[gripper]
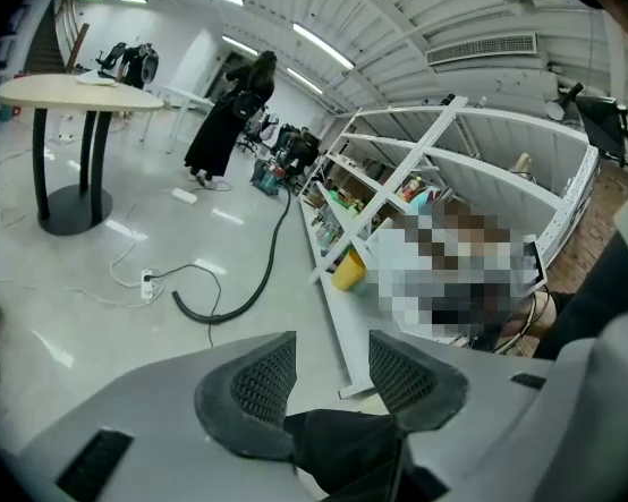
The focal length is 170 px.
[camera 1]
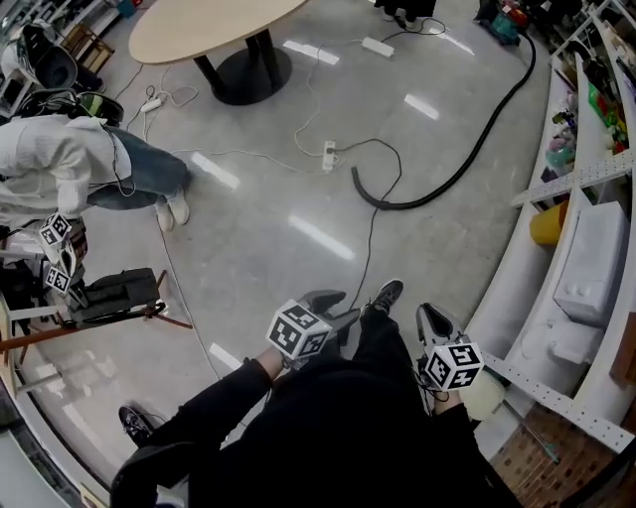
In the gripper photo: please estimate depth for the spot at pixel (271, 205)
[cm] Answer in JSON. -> {"estimate_cm": 244}
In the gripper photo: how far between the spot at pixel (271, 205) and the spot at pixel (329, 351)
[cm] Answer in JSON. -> {"estimate_cm": 204}
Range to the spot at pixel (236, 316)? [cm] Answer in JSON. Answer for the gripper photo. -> {"estimate_cm": 97}
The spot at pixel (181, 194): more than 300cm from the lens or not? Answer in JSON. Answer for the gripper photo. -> {"estimate": false}
